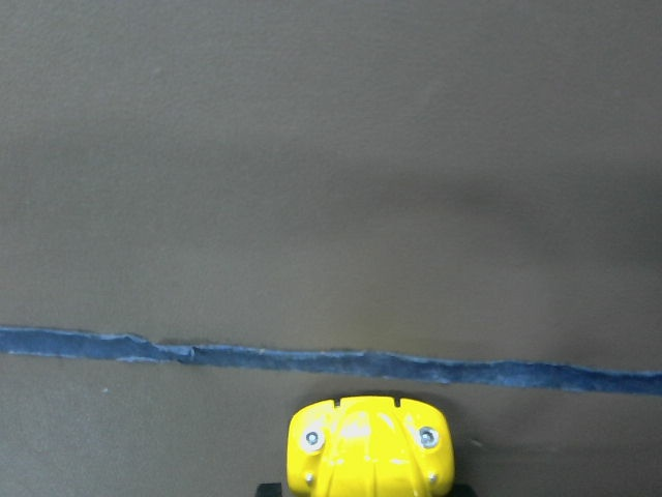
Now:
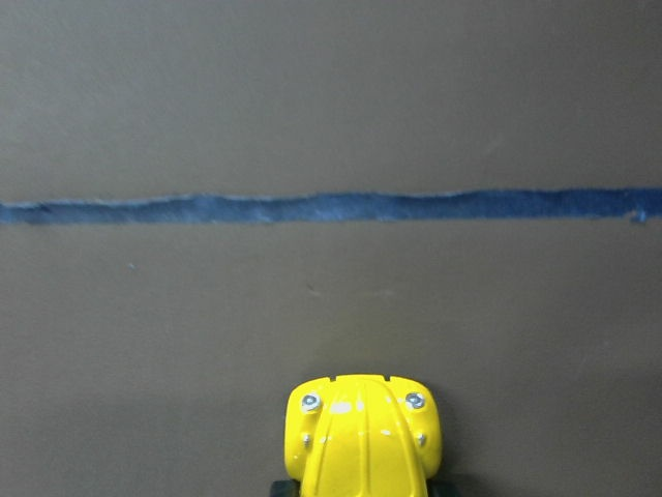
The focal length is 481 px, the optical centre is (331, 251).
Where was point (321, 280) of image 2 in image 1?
[487, 434]
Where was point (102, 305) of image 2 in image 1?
[259, 438]
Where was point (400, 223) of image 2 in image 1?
[586, 394]
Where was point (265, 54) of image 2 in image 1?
[479, 212]
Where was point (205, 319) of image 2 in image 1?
hidden
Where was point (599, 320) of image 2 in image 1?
out of view
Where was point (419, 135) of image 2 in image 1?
[637, 315]
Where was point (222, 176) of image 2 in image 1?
[402, 337]
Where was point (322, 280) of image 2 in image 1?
[488, 435]
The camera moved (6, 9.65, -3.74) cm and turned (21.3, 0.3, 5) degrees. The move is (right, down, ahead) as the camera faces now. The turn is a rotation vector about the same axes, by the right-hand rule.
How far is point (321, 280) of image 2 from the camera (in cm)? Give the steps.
In image 1: (487, 434)
Lens distortion: small
With the camera's turn undone = (487, 434) rotated by (-21.3, -0.3, -5) degrees = (551, 665)
Parallax in y = 665 − 280 = 385 px
Pixels from centre = 665 − 251 = 414 px
Depth = (focal length × move down − pixels from centre × move ahead) ÷ parallax = (481 × 9.65 − 414 × (-3.74)) ÷ 385 = (4641.65 − (-1548.36)) ÷ 385 = 6190.01 ÷ 385 = 16.1 cm
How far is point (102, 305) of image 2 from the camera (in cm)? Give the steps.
In image 1: (259, 438)
Lens distortion: small
With the camera's turn undone = (259, 438) rotated by (-21.3, -0.3, -5) degrees = (267, 701)
Parallax in y = 701 − 305 = 396 px
Pixels from centre = 701 − 251 = 450 px
Depth = (focal length × move down − pixels from centre × move ahead) ÷ parallax = (481 × 9.65 − 450 × (-3.74)) ÷ 396 = (4641.65 − (-1683)) ÷ 396 = 6324.65 ÷ 396 = 16.0 cm
